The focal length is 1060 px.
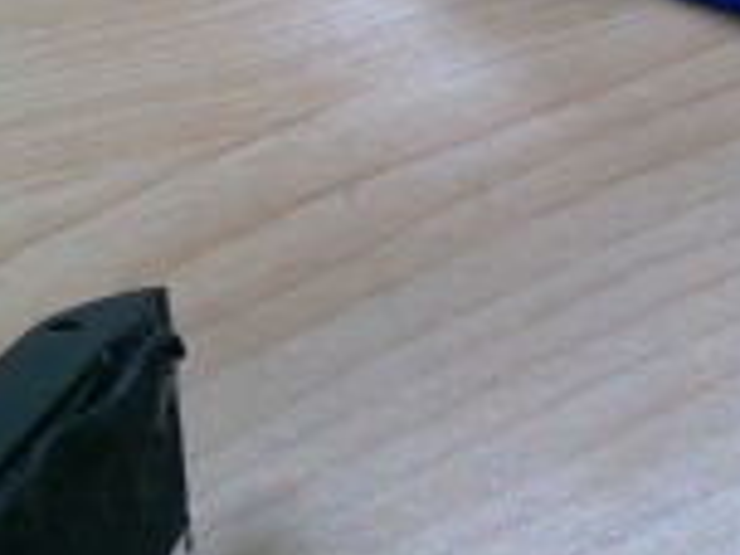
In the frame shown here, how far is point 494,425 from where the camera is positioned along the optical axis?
4.63 inches

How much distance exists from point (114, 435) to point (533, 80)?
88mm

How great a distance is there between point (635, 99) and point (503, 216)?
2.6cm

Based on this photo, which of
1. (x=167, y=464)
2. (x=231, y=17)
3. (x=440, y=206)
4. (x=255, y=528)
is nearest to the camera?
(x=167, y=464)

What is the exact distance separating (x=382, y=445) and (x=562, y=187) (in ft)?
0.138

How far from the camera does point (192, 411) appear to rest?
12.4cm

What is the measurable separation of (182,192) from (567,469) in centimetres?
6.3

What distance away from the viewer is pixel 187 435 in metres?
0.122

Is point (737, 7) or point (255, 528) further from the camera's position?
point (737, 7)

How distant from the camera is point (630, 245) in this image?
12.9cm

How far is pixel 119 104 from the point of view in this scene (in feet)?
0.502

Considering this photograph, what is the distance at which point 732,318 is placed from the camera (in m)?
0.121

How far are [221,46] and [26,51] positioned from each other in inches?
1.14

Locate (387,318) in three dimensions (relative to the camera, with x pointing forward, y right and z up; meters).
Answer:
(0.127, 0.002, -0.005)

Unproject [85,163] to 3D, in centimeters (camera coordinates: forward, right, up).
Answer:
(14.8, -3.8, 1.5)

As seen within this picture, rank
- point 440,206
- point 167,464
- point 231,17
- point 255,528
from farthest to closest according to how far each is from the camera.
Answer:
point 231,17 → point 440,206 → point 255,528 → point 167,464

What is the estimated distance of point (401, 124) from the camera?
145mm

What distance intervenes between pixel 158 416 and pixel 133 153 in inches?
2.66

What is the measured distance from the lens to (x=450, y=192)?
0.450 ft

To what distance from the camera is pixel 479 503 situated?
0.113m

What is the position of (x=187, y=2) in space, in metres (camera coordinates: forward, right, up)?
(0.163, -0.027, 0.041)

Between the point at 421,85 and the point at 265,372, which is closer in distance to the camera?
the point at 265,372
